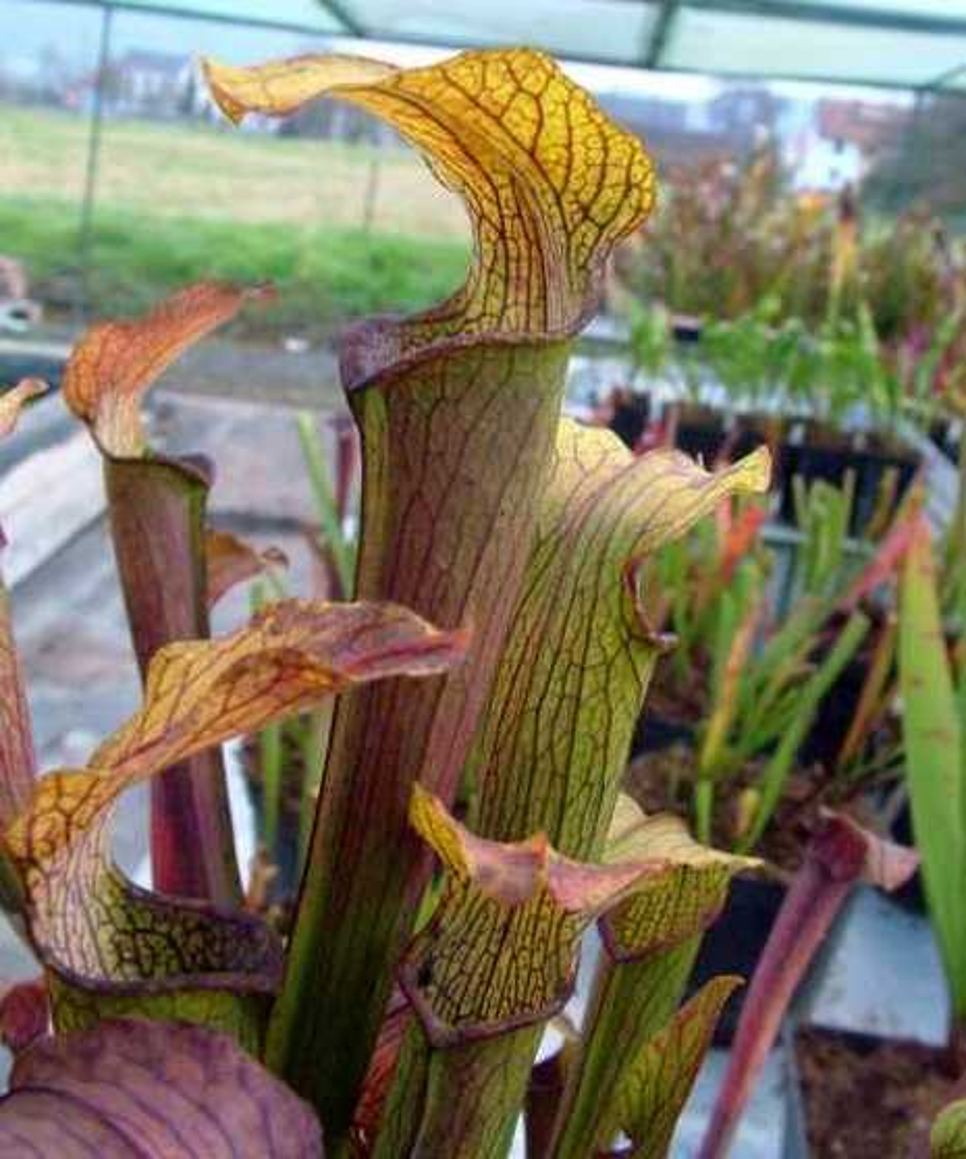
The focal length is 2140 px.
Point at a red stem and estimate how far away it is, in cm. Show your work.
Pixel: (161, 622)
Opposite edges: (148, 460), (202, 896)
Size in pixels = √((202 - 148)² + (896 - 460)²) = 439 px
True size ≈ 15.1 cm
Distance = focal length × true size / size in pixels = 2140 × 15.1 / 439 = 73.6 cm
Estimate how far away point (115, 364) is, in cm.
72.4
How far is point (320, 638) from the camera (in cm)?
58.3
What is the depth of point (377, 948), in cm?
69.0
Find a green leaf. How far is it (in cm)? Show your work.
Pixel: (439, 482)
Opposite edges: (331, 1139), (514, 50)
Size in pixels = √((514 - 331)² + (1139 - 50)²) = 1104 px
True size ≈ 33.8 cm
Distance = focal length × true size / size in pixels = 2140 × 33.8 / 1104 = 65.5 cm
